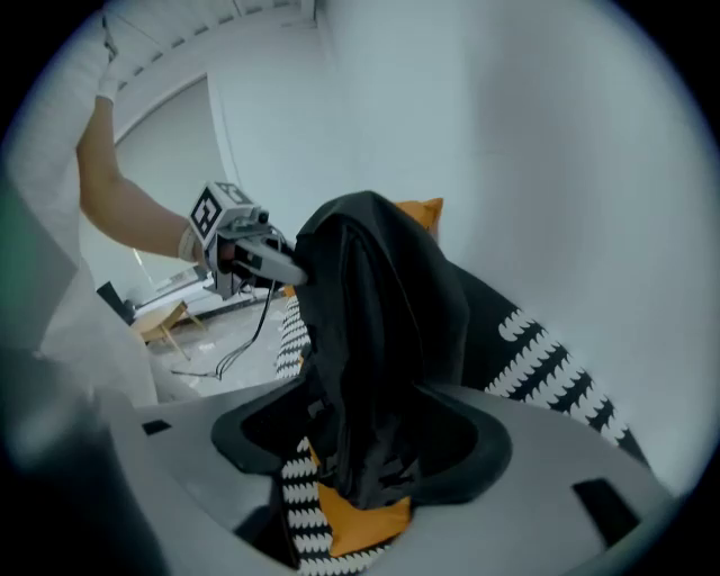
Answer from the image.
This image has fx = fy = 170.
> What's the distance to the spot at x=495, y=234 from the camera position? Report lengths in inches. Tell me briefly.
It's about 12.0 inches away.
> What's the distance to the spot at x=330, y=178 from the camera position? Report lengths in inches. Tell me briefly.
It's about 46.9 inches away.
> What's the distance to the spot at x=505, y=331 from the camera position? Report lengths in inches. Tell me briefly.
It's about 10.7 inches away.
> What's the distance to the spot at x=331, y=189 from the camera position? Report lengths in inches. Tell me briefly.
It's about 48.8 inches away.
> What's the distance to the spot at x=232, y=288 from the camera position? Report lengths in inches. Tell me briefly.
It's about 8.4 inches away.
> What's the distance to the spot at x=488, y=253 from the camera position? Report lengths in inches. Tell me briefly.
It's about 13.3 inches away.
> How far does the camera sit from the spot at x=214, y=347? Report lengths in inches. Tell me briefly.
Close to 54.7 inches.
> How far is the spot at x=488, y=253 from the spot at x=232, y=288? Report lengths in inches. Tell me briefly.
Approximately 20.0 inches.
